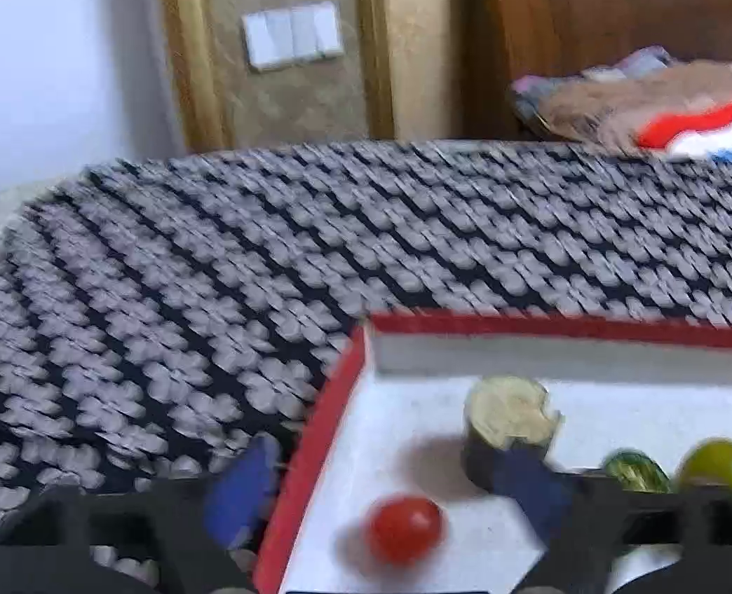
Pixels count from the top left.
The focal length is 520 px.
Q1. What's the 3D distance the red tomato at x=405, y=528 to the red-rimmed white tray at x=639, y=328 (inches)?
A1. ~5.2 in.

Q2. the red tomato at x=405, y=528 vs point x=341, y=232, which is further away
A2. Point x=341, y=232.

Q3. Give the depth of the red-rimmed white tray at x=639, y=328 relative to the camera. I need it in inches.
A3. ~8.2 in.

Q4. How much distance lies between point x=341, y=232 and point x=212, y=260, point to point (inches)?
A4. ~3.8 in.

